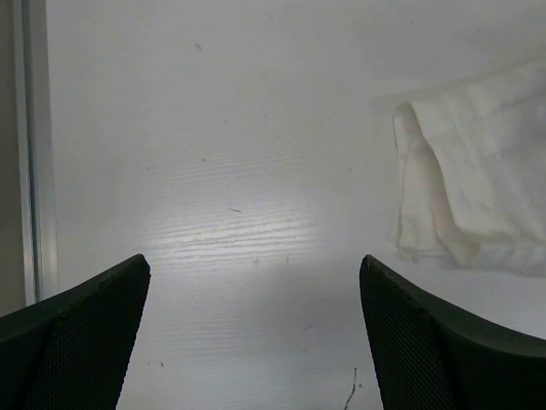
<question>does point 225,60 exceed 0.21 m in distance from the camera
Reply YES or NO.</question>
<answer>YES</answer>
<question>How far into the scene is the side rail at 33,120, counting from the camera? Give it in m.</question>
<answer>0.405 m.</answer>
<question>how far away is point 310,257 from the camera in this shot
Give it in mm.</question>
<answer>Close to 371 mm.</answer>
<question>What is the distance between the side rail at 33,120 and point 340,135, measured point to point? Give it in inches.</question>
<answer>I'd say 12.2 in.</answer>
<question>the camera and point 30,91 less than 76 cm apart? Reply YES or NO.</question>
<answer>YES</answer>
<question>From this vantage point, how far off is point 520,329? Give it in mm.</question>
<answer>About 358 mm from the camera.</answer>
